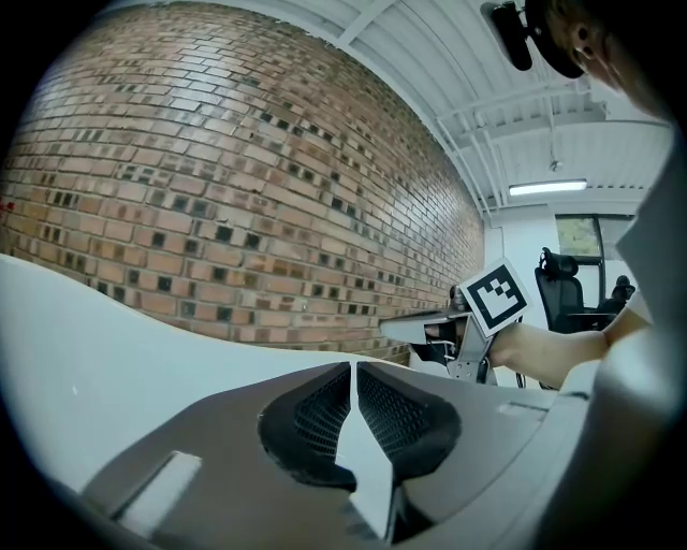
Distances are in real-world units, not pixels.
The Euclidean distance from the spot at pixel (373, 288) to the spot at pixel (222, 297) measures 0.601 m.
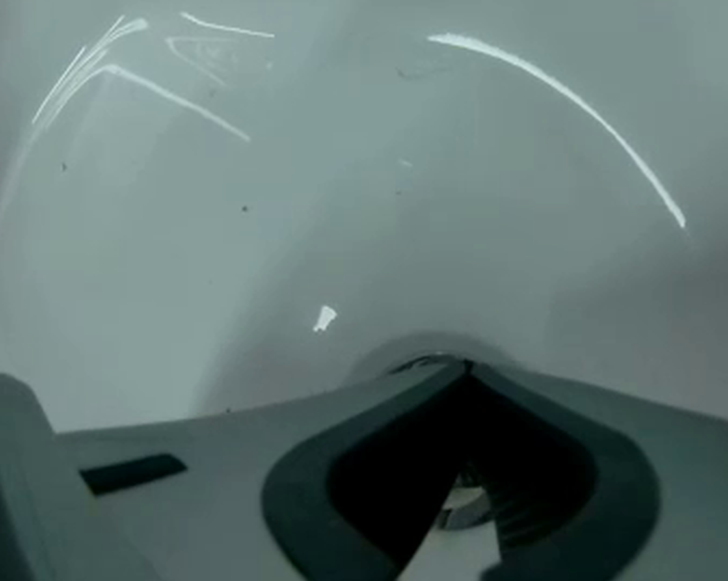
The Euclidean distance from the spot at pixel (722, 87) to the spot at pixel (655, 59) measures 0.031 m.
